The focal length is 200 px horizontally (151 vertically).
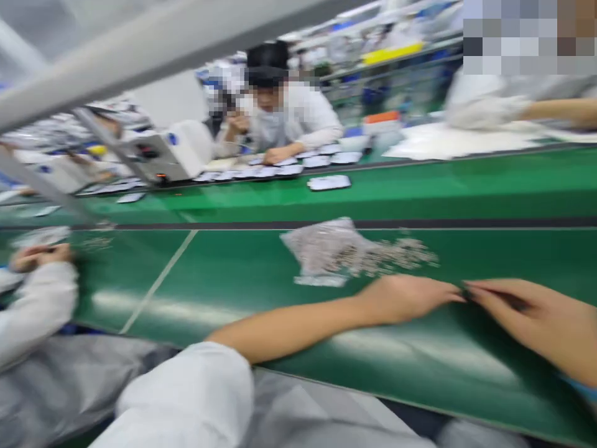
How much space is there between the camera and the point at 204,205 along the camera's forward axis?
1.038 metres

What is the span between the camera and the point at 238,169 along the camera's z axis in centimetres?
85.4

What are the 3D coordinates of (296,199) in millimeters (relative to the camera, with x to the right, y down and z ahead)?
(-21, -188, 1142)

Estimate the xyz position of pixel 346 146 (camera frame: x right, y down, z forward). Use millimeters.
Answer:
(191, -431, 886)

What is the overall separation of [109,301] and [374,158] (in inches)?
41.09

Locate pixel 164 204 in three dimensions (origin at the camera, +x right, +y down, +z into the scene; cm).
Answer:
(-75.1, -14.5, 97.5)

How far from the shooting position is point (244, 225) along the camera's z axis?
1242mm

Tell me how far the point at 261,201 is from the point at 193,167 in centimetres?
42.6

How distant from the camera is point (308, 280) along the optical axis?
40.2 centimetres

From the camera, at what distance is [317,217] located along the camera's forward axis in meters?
1.268

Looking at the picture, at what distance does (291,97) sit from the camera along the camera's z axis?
3.004 feet

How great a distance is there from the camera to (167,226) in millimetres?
1120

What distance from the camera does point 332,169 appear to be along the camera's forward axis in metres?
0.762

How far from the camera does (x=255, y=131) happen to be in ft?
3.046
